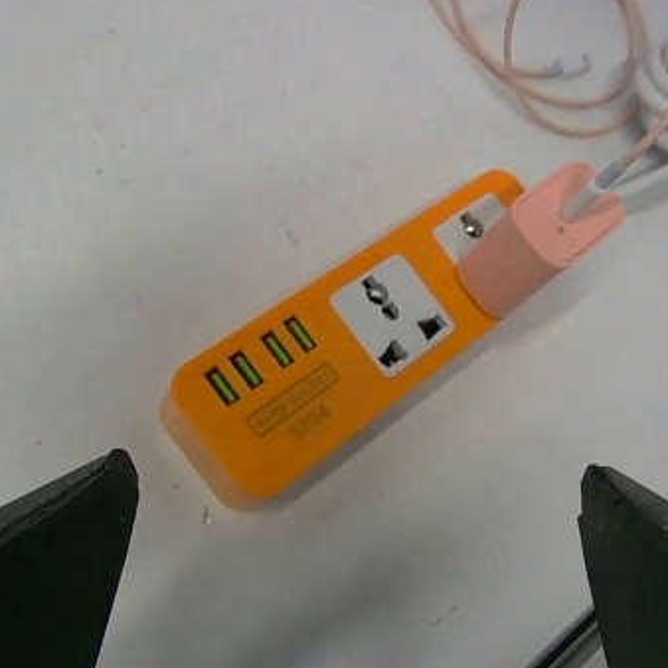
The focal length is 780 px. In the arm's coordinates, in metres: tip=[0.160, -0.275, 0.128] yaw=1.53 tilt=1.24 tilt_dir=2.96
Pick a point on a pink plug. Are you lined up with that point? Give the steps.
Pink plug: pixel (542, 234)
Going straight down, the gripper lands at: (235, 549)
Offset right in the picture ≈ 0.074 m
Offset up in the picture ≈ 0.093 m
Picture right, in the arm's axes = (cos(yaw), sin(yaw)) = (cos(1.53), sin(1.53)) = (0.041, 0.999)
Picture up, in the arm's axes = (-sin(yaw), cos(yaw)) = (-0.999, 0.041)
Move = offset right × picture right + offset up × picture up = 0.074 × (0.041, 0.999) + 0.093 × (-0.999, 0.041) = (-0.090, 0.078) m
Goal = tip + move = (0.160, -0.275) + (-0.090, 0.078) = (0.070, -0.197) m
Distance to move = √((-0.090)² + 0.078²) = 0.119 m
Lined up (within 0.02 m)? 0.119 ≥ 0.02, so no
